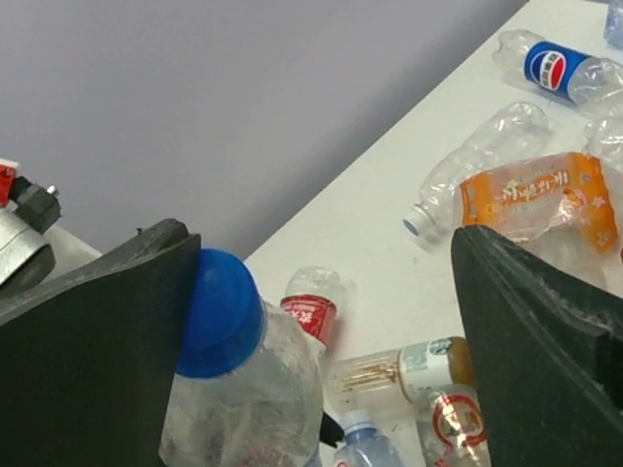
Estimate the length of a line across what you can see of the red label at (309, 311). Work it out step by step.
True size ≈ 5.9 cm
Opposite edges: (288, 297), (332, 326)
Size in the image = √((332 - 288)² + (326 - 297)²) = 53 px
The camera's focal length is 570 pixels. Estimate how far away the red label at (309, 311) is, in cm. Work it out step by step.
Depth = focal length × true size / size in the image = 570 × 5.9 / 53 = 63.5 cm
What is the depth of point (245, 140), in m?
0.805
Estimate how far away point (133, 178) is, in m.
0.749
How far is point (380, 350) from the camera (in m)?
0.607
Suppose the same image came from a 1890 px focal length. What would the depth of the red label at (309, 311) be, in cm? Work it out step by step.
Depth = focal length × true size / size in the image = 1890 × 5.9 / 53 = 210.4 cm
